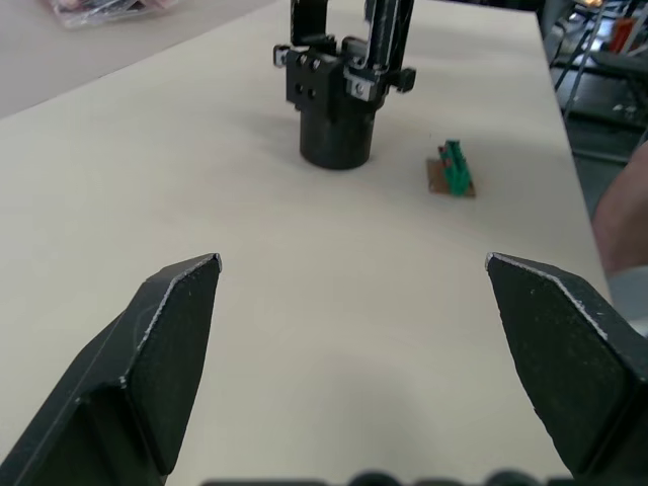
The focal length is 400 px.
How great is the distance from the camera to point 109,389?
0.186 ft

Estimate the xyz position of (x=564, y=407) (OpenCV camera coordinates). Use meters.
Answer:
(0.043, 0.031, 0.071)

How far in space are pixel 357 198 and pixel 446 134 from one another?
0.115 meters

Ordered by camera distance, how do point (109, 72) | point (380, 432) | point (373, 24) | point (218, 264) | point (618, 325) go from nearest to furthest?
point (618, 325), point (218, 264), point (380, 432), point (373, 24), point (109, 72)

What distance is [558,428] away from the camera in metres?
0.073

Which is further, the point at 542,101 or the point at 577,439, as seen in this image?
the point at 542,101

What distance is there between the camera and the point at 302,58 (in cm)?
22.2

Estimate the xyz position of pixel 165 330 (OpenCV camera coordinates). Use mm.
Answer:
(-28, 16, 69)

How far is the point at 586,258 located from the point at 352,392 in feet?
0.501

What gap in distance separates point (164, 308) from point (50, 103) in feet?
1.047

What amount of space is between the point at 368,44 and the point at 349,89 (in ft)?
0.080

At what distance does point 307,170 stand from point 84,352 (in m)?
0.204

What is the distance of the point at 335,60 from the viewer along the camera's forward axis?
213 millimetres

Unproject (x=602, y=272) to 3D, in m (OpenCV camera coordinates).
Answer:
(0.144, 0.019, 0.207)

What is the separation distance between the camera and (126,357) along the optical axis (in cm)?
6.0

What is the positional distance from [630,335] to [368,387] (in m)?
0.099

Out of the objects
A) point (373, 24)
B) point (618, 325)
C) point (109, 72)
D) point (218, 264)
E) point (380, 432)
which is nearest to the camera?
point (618, 325)

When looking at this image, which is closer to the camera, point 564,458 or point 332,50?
point 564,458

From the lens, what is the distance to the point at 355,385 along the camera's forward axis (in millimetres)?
147

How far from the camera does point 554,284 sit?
0.246ft

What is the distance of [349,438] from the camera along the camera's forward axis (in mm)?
132

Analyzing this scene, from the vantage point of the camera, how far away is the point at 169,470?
6.7 centimetres
